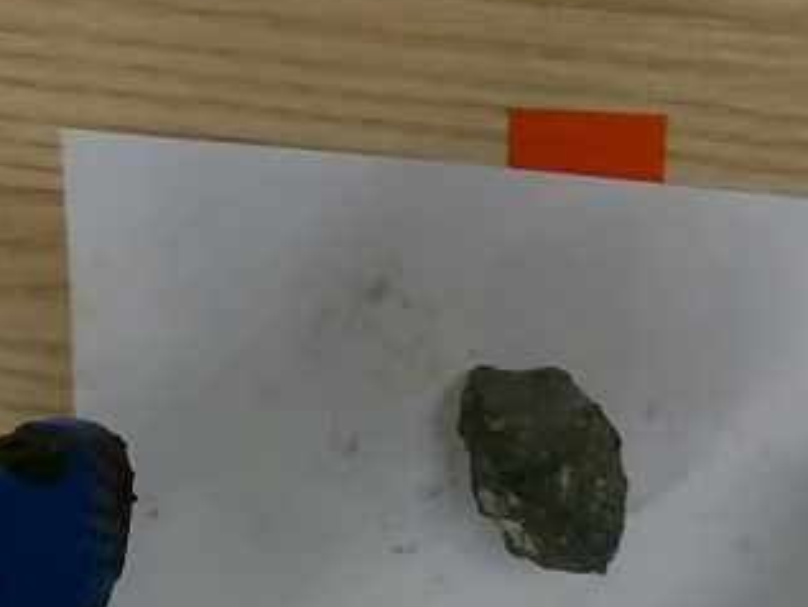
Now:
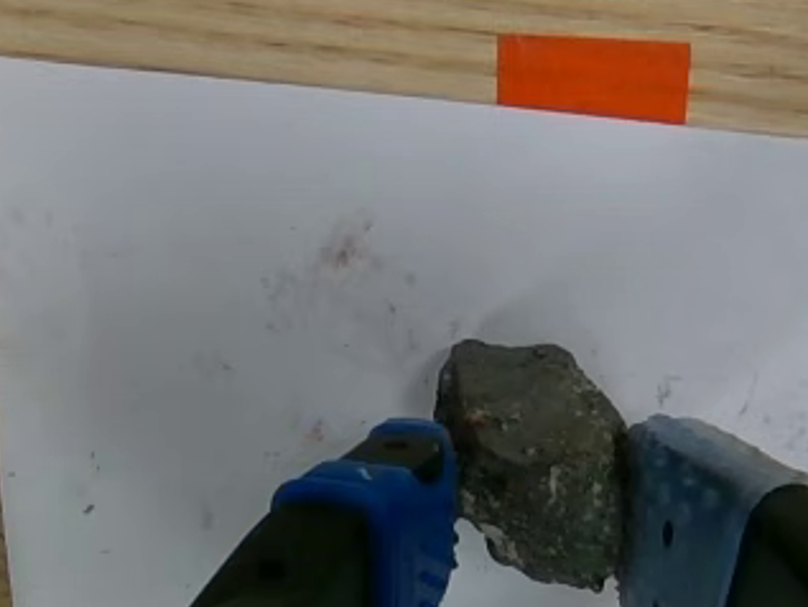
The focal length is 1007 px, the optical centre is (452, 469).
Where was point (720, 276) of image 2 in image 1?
[697, 308]
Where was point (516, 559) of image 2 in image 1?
[531, 550]
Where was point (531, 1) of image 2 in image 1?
[536, 82]
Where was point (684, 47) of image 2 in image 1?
[661, 118]
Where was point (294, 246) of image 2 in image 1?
[337, 285]
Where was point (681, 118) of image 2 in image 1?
[660, 177]
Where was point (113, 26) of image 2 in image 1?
[190, 104]
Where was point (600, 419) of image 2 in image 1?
[599, 427]
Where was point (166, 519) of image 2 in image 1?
[221, 523]
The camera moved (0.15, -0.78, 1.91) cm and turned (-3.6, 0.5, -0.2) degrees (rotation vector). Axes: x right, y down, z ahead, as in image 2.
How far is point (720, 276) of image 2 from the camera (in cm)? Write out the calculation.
Same point in image 1: (697, 308)
Lens distortion: small
Corrected for the turn = (697, 308) rotated by (3.6, -0.5, 0.2) degrees = (691, 244)
Parallax in y = 244 - 276 = -32 px
Pixels from centre = 244 - 469 = -225 px
Depth = (focal length · move down - pixels from centre · move ahead) / parallax = (1007 · (-0.78) - (-225) · 1.91) / (-32) = (-785.46 - (-429.75)) / (-32) = -355.71 / (-32) = 11.1 cm
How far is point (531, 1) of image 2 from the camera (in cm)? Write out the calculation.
Same point in image 1: (536, 82)
Lens distortion: small
Corrected for the turn = (536, 82) rotated by (3.6, -0.5, 0.2) degrees = (531, 8)
Parallax in y = 8 - 1 = 7 px, too small to triangulate
Depth by eye ≈ 10.2 cm
